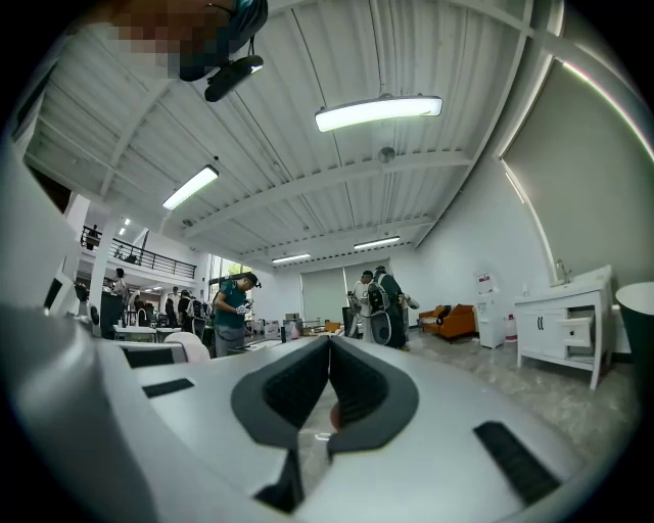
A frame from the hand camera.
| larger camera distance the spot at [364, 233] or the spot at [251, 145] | spot at [364, 233] |
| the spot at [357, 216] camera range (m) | 3.36 |
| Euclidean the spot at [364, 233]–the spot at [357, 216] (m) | 0.64 |
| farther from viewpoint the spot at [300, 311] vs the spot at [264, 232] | spot at [300, 311] |
